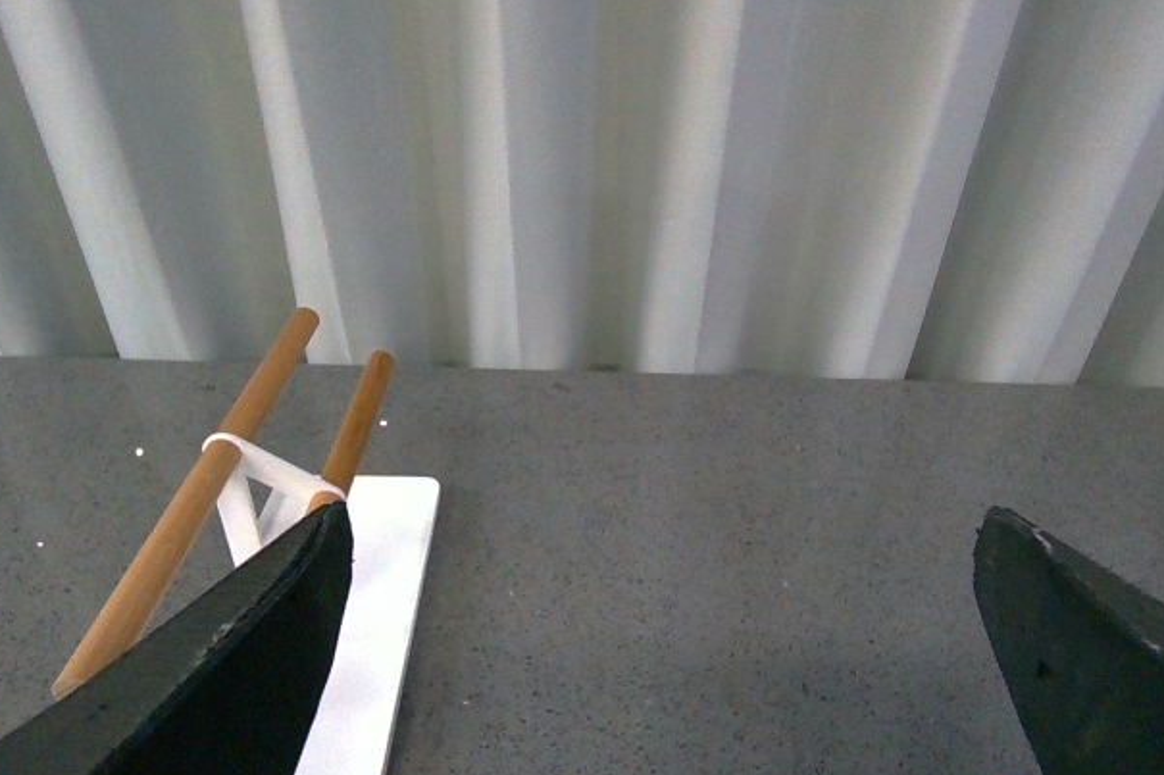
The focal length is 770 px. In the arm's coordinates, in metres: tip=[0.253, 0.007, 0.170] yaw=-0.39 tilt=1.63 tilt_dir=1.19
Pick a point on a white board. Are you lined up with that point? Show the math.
White board: at (385, 633)
Where the gripper would land if it went straight down: below the image
Gap right in the image ≈ -0.109 m
Gap up in the image ≈ 0.223 m
Image right, in the arm's axes = (cos(yaw), sin(yaw)) = (cos(-0.39), sin(-0.39)) = (0.925, -0.380)
Image up, in the arm's axes = (-sin(yaw), cos(yaw)) = (0.380, 0.925)
Move = gap right × image right + gap up × image up = -0.109 × (0.925, -0.380) + 0.223 × (0.380, 0.925) = (-0.016, 0.248) m
Goal = tip + move = (0.253, 0.007) + (-0.016, 0.248) = (0.237, 0.255) m
Distance to move = √((-0.016)² + 0.248²) = 0.249 m
Lined up (within 0.02 m)? 0.249 ≥ 0.02, so no
